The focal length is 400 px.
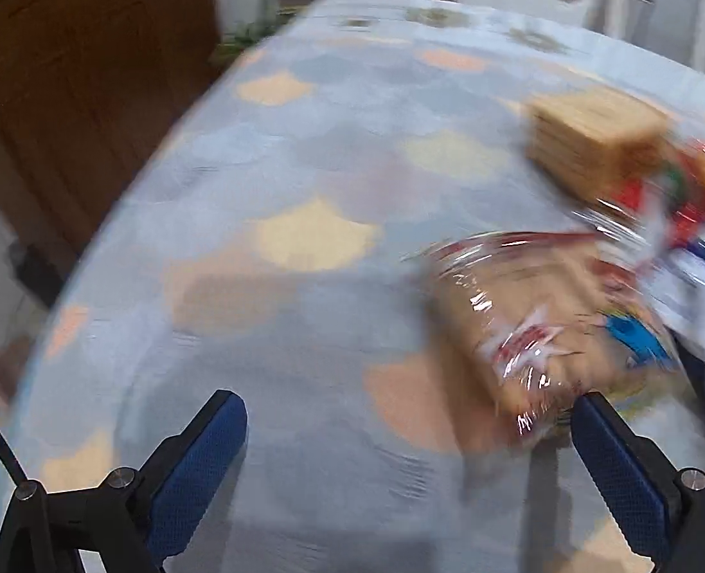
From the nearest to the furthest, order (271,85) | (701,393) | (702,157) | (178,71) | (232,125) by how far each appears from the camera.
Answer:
(701,393), (702,157), (232,125), (271,85), (178,71)

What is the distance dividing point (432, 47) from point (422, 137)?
0.15m

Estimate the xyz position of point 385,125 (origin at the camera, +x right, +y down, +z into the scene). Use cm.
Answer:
(1.8, -9.4, 21.5)

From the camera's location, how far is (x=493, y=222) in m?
0.17

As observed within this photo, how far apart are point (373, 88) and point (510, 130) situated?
9.5cm

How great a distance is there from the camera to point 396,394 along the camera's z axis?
0.13 meters

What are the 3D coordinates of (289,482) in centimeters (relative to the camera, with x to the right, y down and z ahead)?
(-2.2, 6.2, 11.4)

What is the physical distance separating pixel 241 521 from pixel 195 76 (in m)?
1.56

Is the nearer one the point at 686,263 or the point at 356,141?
the point at 686,263

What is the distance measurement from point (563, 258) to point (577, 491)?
0.08 m

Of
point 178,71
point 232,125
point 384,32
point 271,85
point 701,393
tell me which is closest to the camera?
point 701,393

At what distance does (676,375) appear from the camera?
0.386 ft

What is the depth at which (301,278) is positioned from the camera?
15.7 centimetres

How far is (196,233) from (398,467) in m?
0.14

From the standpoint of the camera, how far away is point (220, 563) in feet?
0.32

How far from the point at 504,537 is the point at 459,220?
132mm

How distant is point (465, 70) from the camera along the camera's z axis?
25.6cm

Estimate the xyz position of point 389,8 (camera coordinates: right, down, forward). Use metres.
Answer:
(0.034, -0.341, 0.396)

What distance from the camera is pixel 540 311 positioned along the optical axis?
0.11 meters

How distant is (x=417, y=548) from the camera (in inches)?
3.92

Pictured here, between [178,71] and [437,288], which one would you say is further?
[178,71]

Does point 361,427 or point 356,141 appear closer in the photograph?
point 361,427

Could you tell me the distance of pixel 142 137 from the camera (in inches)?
42.12
